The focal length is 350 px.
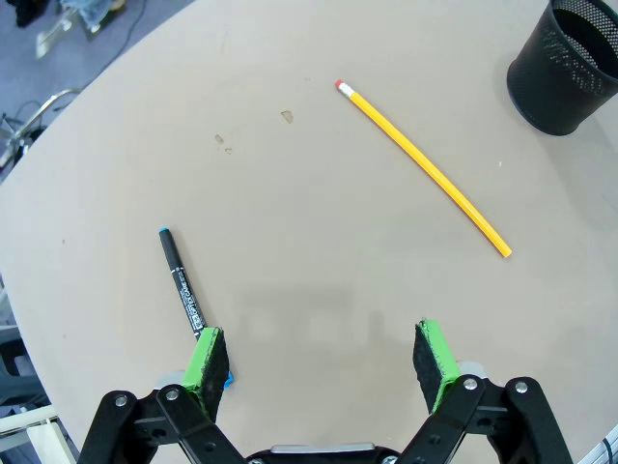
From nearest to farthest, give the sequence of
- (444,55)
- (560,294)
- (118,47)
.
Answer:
(560,294) < (444,55) < (118,47)

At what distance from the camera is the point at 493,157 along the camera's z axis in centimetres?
23.8

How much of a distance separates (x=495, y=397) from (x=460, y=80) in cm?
24.7

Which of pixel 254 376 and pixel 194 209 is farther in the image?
pixel 194 209

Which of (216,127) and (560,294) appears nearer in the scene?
(560,294)

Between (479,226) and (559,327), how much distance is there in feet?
0.351

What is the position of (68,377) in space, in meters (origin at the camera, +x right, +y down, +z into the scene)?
(-0.239, 0.140, 0.270)

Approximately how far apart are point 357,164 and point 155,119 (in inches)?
7.26

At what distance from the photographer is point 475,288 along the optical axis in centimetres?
23.1

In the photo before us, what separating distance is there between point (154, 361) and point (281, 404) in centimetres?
11.2

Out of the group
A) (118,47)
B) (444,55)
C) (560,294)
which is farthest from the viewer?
(118,47)

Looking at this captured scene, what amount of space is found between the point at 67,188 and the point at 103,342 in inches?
6.20

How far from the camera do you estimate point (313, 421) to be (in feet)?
0.775

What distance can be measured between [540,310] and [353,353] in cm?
14.7

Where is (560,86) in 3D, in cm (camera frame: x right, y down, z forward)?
(17.2, -10.2, 17.8)

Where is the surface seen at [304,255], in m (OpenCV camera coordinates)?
(-0.003, 0.013, 0.251)

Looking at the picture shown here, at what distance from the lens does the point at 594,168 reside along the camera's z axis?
0.223m

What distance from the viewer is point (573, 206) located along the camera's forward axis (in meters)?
0.224

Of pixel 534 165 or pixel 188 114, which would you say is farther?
pixel 188 114

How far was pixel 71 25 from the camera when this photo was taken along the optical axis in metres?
1.549

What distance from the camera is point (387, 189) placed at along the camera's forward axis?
0.813ft

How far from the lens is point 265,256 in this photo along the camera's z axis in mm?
255

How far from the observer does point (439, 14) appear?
25.7 cm
